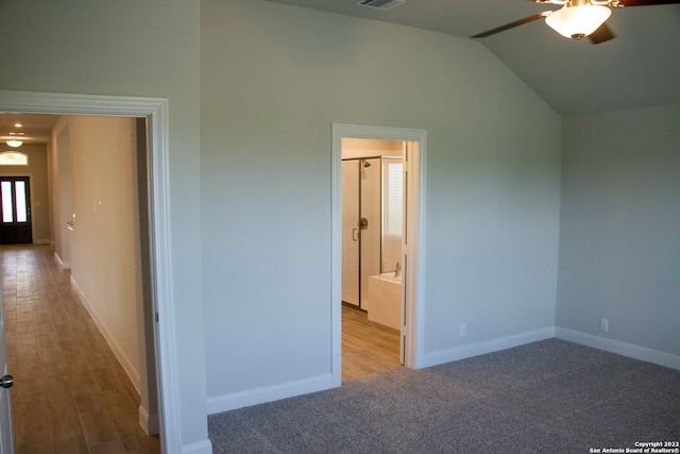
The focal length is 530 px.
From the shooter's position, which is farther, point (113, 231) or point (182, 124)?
point (113, 231)

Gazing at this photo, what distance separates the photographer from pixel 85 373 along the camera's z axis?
15.3 feet

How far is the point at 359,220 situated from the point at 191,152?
4250 millimetres

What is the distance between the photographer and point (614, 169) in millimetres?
5148

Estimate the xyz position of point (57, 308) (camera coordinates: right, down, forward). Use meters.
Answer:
(-3.75, 1.09, 7.00)

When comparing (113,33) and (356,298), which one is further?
(356,298)

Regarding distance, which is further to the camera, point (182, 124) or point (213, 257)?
point (213, 257)

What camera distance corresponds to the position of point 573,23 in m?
2.46

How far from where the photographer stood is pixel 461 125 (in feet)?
15.8

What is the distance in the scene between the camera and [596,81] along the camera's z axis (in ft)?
15.5

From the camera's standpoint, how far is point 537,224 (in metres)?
5.43

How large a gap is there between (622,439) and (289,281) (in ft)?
8.18

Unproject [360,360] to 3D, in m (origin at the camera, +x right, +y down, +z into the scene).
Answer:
(0.19, 1.26, 4.94)

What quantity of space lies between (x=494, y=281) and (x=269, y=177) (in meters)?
2.58

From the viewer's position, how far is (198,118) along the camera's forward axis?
2.97m

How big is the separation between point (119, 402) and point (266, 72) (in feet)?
8.98

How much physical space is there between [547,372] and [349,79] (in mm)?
3048

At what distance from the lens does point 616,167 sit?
5133mm

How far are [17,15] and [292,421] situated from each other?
2.88 metres

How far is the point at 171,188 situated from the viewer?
114 inches

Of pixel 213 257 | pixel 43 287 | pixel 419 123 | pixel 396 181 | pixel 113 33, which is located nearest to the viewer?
pixel 113 33

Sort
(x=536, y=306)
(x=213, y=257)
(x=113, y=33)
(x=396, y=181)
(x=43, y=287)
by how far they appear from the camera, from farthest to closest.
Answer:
(x=43, y=287), (x=396, y=181), (x=536, y=306), (x=213, y=257), (x=113, y=33)

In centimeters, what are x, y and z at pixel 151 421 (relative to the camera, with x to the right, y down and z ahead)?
(-127, 131, 355)
